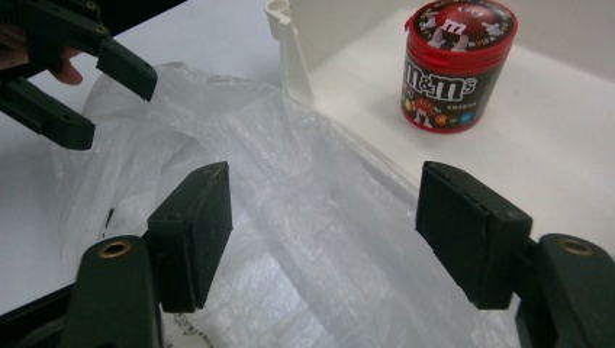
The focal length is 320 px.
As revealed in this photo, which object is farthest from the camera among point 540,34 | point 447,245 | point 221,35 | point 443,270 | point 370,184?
point 221,35

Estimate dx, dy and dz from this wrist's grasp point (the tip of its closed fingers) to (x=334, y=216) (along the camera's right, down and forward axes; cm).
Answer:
(1.0, 2.3, 10.6)

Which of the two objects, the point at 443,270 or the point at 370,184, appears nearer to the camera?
the point at 443,270

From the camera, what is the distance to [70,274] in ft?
0.749

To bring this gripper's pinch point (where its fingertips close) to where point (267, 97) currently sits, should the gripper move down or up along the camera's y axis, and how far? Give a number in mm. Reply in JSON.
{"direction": "up", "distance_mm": 61}

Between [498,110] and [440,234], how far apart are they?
0.211 m

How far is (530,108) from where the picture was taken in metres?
0.250

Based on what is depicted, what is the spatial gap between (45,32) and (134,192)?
11.9 centimetres

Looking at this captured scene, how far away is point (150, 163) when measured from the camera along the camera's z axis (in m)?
0.266

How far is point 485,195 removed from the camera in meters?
0.080

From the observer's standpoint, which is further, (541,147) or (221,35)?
(221,35)

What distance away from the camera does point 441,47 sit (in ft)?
0.644

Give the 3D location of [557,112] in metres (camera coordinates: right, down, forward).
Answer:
(0.196, -0.048, 0.244)

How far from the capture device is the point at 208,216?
0.080m

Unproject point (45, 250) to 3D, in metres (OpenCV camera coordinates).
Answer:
(-0.207, 0.061, 0.247)

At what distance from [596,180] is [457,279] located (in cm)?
19.8

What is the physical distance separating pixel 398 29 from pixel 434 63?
0.149 m

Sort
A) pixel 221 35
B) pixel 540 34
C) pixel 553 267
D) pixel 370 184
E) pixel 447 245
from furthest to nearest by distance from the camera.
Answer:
pixel 221 35 → pixel 540 34 → pixel 370 184 → pixel 447 245 → pixel 553 267

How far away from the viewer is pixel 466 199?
0.262 feet

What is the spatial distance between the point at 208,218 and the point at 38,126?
140 millimetres

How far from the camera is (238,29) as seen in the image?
1.251 ft

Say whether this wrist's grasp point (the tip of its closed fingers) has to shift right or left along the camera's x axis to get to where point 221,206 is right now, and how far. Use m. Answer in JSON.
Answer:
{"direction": "left", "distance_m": 0.034}

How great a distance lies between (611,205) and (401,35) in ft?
0.740

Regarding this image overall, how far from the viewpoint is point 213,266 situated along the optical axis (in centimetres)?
8.4

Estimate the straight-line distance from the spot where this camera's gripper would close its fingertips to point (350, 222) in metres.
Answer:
0.107

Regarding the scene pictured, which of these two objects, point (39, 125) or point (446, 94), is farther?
point (446, 94)

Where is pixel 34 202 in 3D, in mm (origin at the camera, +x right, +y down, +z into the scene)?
(-242, 25, 277)
